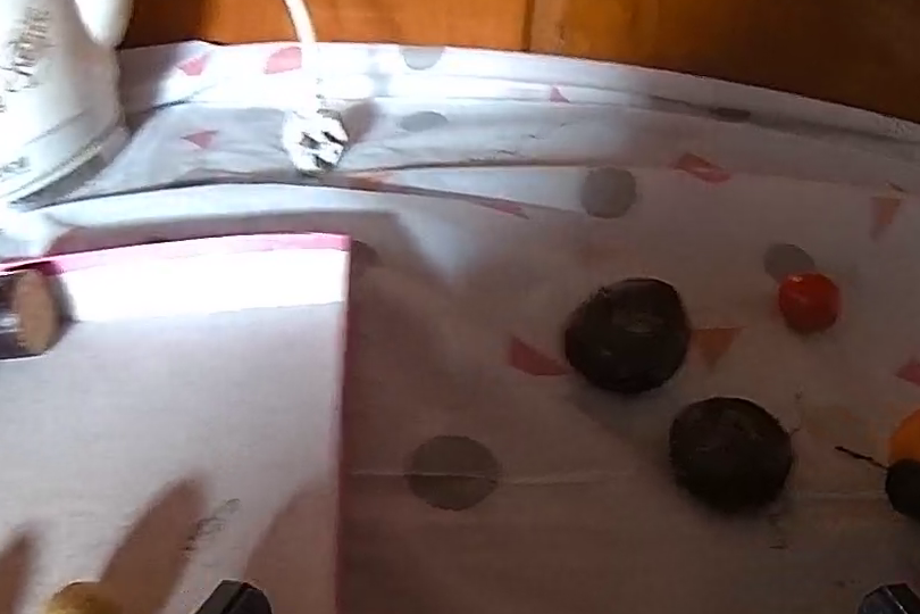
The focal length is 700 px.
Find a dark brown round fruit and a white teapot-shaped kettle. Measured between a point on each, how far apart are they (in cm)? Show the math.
Dark brown round fruit: at (627, 333), depth ~ 24.9 cm
White teapot-shaped kettle: at (2, 72), depth ~ 24.9 cm
Gap across the image ~ 34.6 cm
Depth gap = 24.9 - 24.9 = 0.0 cm
Distance = sqrt(gap across the image**2 + depth gap**2) = sqrt(34.6**2 + 0.0**2) = 34.6 cm
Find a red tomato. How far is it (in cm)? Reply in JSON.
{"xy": [804, 298], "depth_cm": 29.8}
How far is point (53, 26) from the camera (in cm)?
26.3
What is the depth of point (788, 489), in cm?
23.5
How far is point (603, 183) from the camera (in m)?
0.340
